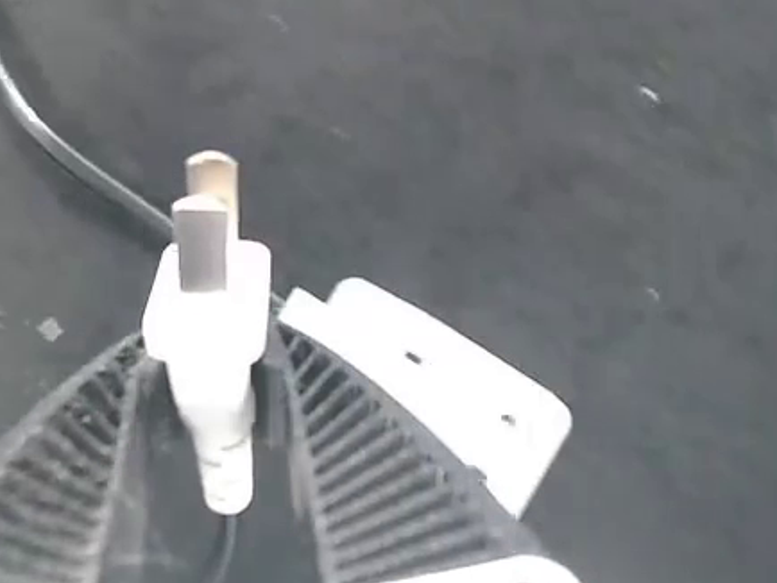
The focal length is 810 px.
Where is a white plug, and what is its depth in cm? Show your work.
Pixel: (208, 304)
Edges: (142, 326), (265, 337)
Size in the image = sqrt((265 - 142)^2 + (337 - 326)^2) = 123 px
Real size ≈ 1.8 cm
Distance = focal length * real size / size in the image = 810 * 1.8 / 123 = 11.9 cm
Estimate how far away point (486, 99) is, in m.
0.19
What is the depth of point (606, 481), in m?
0.17
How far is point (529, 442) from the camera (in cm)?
15.6
